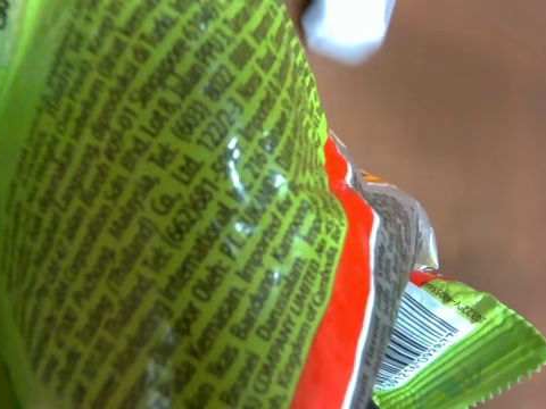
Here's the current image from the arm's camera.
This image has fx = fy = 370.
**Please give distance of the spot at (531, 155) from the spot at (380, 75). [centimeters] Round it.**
38

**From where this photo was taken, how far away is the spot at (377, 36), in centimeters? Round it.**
46

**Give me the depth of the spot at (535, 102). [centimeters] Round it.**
71

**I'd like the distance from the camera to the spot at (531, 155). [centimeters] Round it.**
69

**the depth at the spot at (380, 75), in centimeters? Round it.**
53

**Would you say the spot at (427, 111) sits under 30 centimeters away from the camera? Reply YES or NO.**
NO.

